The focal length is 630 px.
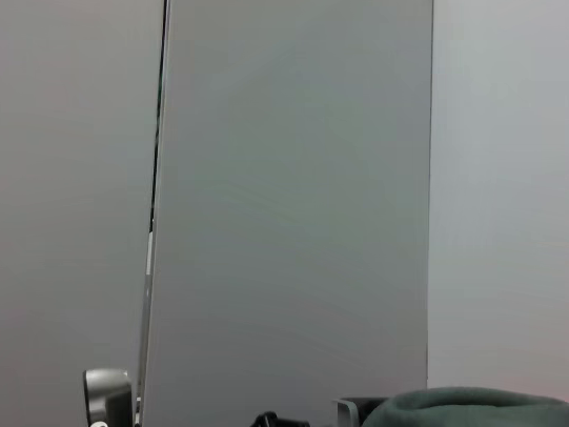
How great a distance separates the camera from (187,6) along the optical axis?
772mm

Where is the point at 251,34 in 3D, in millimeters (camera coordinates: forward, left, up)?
(797, 40, 222)

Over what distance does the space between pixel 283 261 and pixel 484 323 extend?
254 mm

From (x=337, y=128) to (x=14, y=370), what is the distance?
1.536 ft

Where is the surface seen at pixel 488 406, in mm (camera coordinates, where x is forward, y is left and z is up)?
(502, -162, -154)

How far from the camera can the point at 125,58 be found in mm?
742

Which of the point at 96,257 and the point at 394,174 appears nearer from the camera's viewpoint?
the point at 96,257

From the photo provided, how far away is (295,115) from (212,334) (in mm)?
290

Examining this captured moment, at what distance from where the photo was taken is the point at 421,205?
858 mm

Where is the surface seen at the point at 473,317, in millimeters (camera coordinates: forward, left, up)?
(777, -233, -127)

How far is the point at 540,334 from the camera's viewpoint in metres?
0.692

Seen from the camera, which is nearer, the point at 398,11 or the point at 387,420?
the point at 387,420

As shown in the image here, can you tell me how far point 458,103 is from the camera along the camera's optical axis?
84.1 centimetres

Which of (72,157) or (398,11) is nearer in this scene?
(72,157)

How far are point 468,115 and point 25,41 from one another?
0.532 m

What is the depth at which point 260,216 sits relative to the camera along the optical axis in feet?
2.551

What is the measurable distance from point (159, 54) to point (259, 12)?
0.140 meters

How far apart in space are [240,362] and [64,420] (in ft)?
0.647

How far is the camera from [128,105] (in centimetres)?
73.7

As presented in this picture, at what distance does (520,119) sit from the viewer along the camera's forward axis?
75.0cm

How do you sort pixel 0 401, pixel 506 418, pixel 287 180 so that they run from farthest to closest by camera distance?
pixel 287 180 → pixel 0 401 → pixel 506 418

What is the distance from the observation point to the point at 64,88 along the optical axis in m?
0.715

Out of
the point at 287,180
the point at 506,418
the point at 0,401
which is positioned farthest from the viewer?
the point at 287,180
